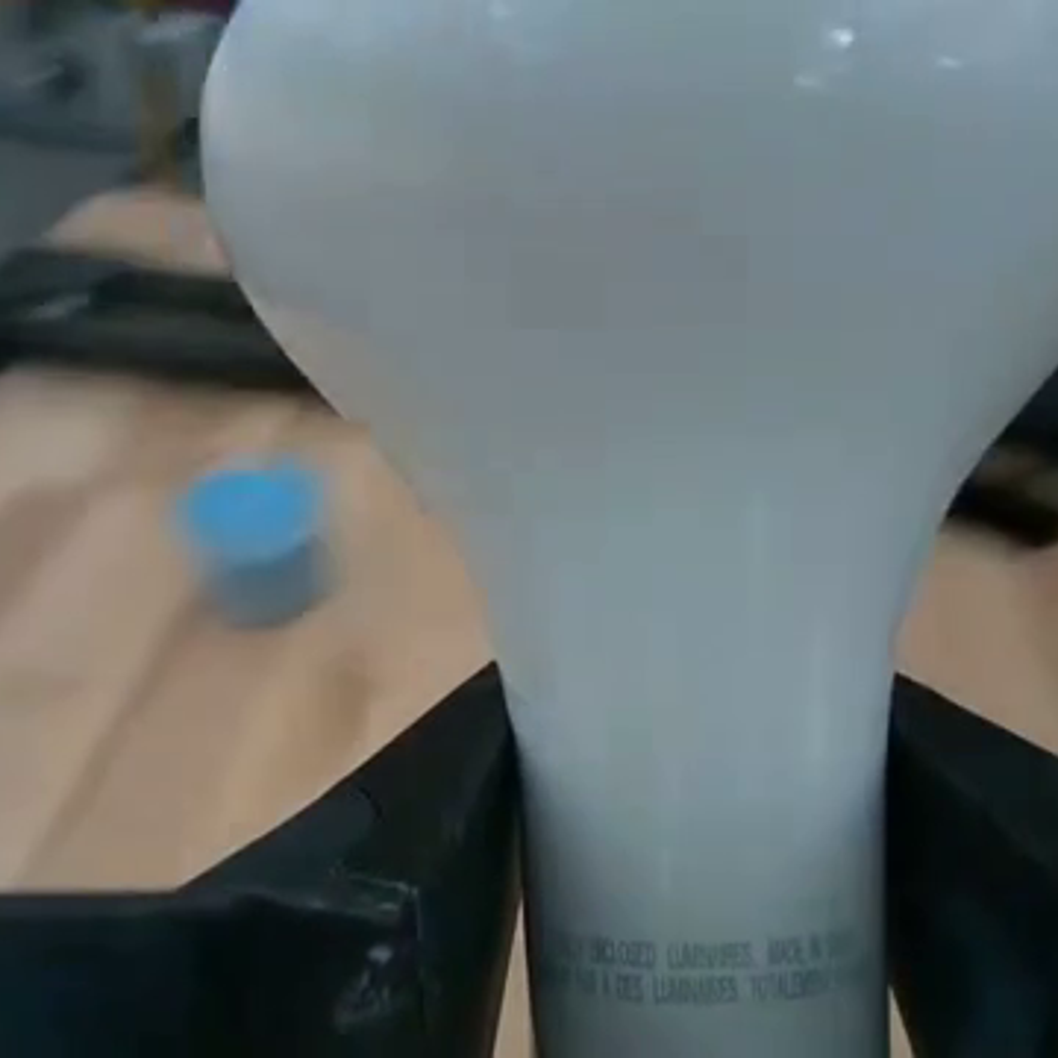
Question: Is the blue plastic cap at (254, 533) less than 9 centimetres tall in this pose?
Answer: yes

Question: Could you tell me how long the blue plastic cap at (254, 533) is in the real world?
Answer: Roughly 5.4 centimetres.

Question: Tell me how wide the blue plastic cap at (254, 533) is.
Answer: About 3.8 centimetres across.

